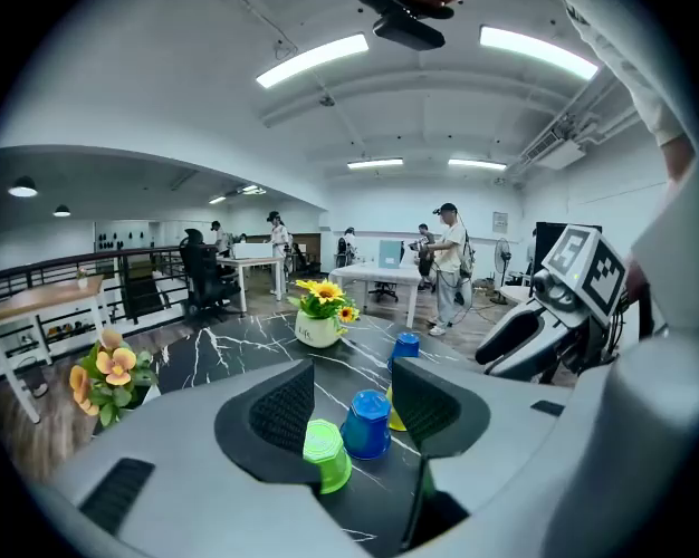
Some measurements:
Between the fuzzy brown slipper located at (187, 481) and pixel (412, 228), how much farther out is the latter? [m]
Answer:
I can't spot any fuzzy brown slipper.
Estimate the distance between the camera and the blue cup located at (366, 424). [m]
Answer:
About 0.16 m.
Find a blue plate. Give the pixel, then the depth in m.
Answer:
I can't answer that: there isn't a blue plate in the photo.
